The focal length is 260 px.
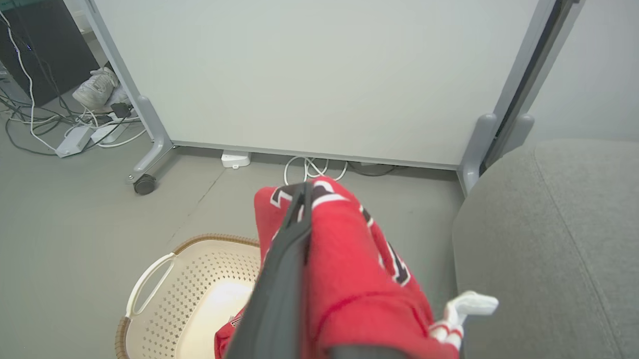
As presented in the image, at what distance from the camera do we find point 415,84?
56.4cm

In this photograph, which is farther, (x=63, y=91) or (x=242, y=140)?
(x=63, y=91)

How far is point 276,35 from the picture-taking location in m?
0.553

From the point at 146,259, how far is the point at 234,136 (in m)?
0.408

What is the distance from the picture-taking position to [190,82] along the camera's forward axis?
685 mm

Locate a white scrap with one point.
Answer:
(468,304)

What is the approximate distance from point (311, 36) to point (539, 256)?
0.538 m

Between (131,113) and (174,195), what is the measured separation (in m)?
0.669

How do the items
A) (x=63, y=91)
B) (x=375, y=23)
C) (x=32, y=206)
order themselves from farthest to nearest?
(x=63, y=91) → (x=32, y=206) → (x=375, y=23)

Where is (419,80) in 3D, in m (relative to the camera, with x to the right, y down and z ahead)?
(0.221, -0.218, 0.557)

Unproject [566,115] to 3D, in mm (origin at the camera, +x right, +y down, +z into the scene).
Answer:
(548, -143, 543)

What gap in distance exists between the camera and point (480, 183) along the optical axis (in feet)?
1.389

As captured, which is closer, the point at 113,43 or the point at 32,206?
the point at 113,43

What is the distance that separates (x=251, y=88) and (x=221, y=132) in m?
0.205

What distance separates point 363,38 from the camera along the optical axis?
0.522 metres

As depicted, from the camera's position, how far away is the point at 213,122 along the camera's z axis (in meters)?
0.766

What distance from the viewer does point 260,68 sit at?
61.4 cm

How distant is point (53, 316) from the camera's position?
52.7cm
